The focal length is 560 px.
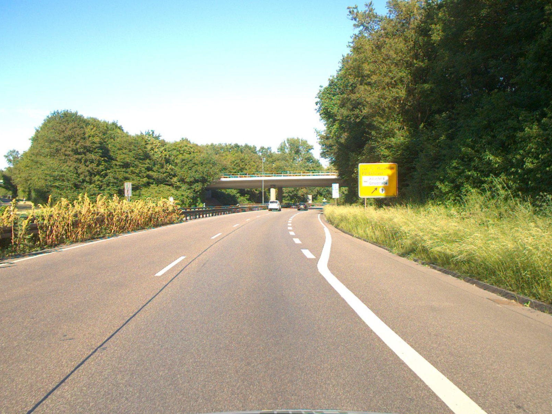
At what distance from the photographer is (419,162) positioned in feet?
108

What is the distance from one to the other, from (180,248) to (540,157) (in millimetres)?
11593

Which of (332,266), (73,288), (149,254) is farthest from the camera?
(149,254)

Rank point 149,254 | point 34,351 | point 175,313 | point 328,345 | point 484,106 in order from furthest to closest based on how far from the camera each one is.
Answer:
point 484,106 → point 149,254 → point 175,313 → point 328,345 → point 34,351

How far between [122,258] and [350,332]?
7.97m

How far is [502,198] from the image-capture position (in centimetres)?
1939

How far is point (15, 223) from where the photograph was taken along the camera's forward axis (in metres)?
15.1

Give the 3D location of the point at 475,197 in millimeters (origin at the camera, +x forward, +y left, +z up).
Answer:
(22923, -8224, 367)

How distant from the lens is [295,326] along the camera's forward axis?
21.6 feet

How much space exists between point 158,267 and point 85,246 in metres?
5.02

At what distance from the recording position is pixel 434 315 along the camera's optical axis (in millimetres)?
7536

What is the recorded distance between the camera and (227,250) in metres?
16.1

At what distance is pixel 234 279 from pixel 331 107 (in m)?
49.9

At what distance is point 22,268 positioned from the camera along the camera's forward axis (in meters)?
10.8

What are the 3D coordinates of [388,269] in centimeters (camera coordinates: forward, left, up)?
(1260, -255, -134)

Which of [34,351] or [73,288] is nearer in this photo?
[34,351]

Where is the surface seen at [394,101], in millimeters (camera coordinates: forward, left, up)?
(42219, -9010, 7647)

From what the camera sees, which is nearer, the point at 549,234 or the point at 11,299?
the point at 11,299

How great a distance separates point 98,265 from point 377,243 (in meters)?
11.3

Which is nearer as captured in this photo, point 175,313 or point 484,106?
point 175,313

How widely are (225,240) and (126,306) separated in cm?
1191

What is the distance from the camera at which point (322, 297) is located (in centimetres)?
869

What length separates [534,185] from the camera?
18.4 metres
